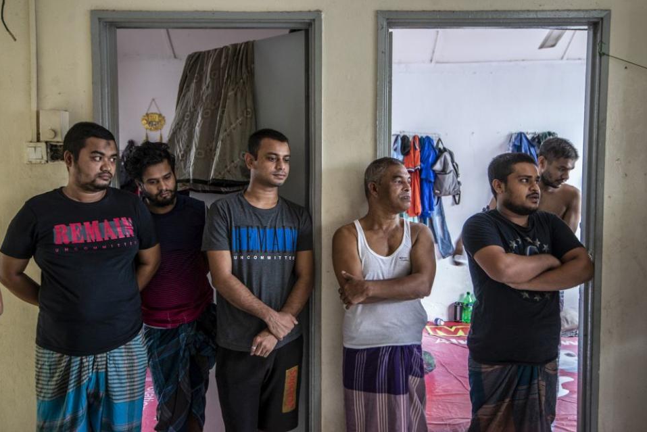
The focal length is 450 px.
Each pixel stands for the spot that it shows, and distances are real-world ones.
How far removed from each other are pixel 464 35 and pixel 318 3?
8.36 feet

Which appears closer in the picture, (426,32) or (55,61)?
(55,61)

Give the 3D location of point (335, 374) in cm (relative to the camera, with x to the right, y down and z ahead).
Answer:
(6, 75, 211)

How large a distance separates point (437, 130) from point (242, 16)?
2943mm

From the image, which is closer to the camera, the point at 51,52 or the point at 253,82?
the point at 51,52

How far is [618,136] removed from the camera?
205 cm

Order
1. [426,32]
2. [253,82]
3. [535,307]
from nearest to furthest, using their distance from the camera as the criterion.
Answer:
[535,307]
[253,82]
[426,32]

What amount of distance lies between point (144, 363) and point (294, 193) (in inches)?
40.9

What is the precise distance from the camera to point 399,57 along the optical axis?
4461 millimetres

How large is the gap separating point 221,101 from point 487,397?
2.05m

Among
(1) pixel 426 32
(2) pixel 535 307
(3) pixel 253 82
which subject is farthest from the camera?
(1) pixel 426 32

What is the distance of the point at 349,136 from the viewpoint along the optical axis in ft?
6.77

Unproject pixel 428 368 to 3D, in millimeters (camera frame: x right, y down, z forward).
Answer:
(807, 1165, 3411)

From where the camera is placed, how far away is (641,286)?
208 cm

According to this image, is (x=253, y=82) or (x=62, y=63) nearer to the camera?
(x=62, y=63)

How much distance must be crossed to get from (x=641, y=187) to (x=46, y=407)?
2728 millimetres

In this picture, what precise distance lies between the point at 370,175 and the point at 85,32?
1.46 m

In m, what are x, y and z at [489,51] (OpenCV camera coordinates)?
(1.63, -1.61, 4.36)

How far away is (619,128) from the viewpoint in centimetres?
205

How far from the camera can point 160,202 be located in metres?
2.02

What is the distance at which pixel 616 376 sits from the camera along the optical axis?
209 centimetres

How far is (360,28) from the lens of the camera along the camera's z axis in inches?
80.1

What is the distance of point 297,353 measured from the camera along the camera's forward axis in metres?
1.96
